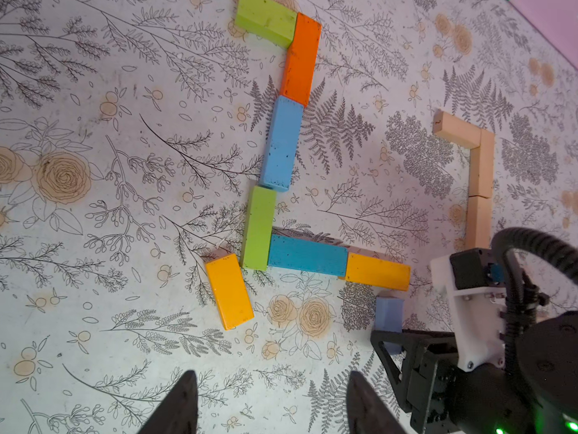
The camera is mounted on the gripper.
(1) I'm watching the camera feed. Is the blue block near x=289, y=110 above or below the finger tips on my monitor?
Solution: The blue block near x=289, y=110 appears above the finger tips in the picture.
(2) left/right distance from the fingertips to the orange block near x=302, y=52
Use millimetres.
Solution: Looks like 29 mm to the right.
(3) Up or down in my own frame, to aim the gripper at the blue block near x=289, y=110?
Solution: In the tool frame, pointing straight at the blue block near x=289, y=110 requires the gripper to move up.
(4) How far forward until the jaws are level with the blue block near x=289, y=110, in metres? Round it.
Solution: I'd say 0.23 m.
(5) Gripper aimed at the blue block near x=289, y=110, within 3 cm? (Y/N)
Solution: N
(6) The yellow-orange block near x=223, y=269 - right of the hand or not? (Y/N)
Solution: N
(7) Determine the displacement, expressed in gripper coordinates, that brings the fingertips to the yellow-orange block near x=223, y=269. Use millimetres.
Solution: Move the gripper 46 mm to the left, 58 mm down and 142 mm forward.
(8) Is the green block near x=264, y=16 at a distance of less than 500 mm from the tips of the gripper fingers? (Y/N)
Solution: Y
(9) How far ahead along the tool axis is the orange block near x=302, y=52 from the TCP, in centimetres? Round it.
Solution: I'd say 27 cm.
